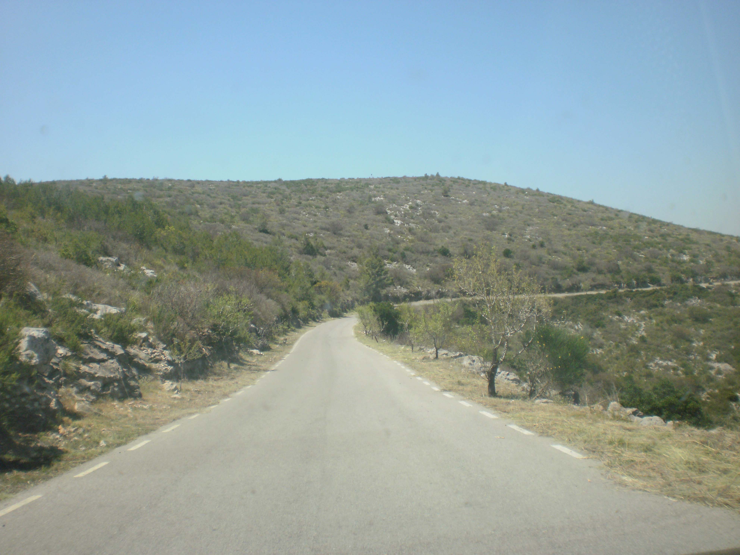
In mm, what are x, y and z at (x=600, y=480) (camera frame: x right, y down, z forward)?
(2538, 2232, 4914)

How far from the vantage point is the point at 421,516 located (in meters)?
4.08

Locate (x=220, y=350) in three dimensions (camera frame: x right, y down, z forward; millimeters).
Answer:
(-5897, 2888, 17641)

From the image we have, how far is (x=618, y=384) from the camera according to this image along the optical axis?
78.4 feet

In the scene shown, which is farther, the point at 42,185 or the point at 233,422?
the point at 42,185

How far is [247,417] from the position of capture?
8977 mm

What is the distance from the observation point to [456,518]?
13.1 feet

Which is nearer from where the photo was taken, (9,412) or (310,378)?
(9,412)

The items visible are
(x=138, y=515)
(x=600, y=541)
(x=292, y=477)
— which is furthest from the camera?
(x=292, y=477)

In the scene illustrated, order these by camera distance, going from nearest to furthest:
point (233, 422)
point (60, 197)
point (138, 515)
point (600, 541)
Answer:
point (600, 541) → point (138, 515) → point (233, 422) → point (60, 197)

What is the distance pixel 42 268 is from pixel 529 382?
15.0 meters

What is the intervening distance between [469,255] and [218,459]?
5119cm

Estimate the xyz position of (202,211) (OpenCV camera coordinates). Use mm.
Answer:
(-22221, -8787, 59281)

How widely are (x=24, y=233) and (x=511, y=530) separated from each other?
20.2 m

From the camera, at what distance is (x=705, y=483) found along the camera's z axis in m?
4.66

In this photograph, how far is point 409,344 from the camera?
96.3 ft

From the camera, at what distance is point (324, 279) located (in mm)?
59344

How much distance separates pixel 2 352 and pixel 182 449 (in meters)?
2.73

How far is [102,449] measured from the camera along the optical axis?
6.64 meters

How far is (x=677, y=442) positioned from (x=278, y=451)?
558cm

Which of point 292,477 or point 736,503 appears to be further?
point 292,477

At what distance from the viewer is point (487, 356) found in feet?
48.9

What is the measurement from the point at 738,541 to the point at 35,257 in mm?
15923
